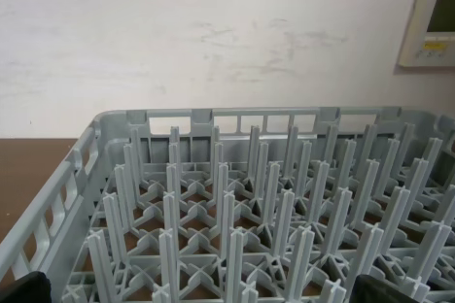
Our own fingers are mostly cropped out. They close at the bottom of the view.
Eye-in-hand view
**Question:** What is the depth gap between the gripper fingertips and the dishwasher rack near (280,223), along the approach direction only?
**Answer:** 185 mm

**Question:** quick check: the dishwasher rack near (280,223) left or right of the tool tip
**Answer:** right

